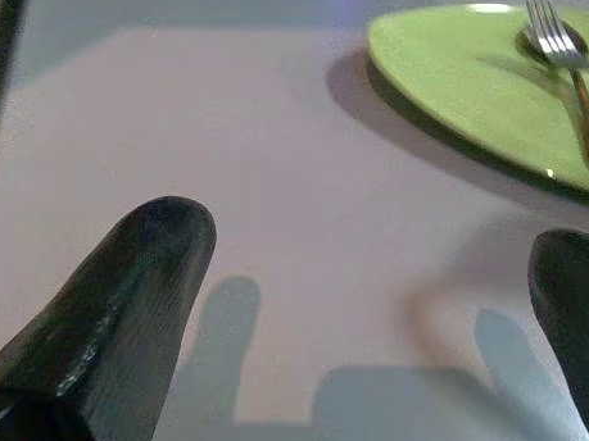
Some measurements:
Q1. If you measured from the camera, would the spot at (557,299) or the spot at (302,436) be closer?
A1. spot at (557,299)

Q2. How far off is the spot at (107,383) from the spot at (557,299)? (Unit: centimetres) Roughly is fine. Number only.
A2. 7

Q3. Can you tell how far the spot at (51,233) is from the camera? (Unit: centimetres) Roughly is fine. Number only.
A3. 17

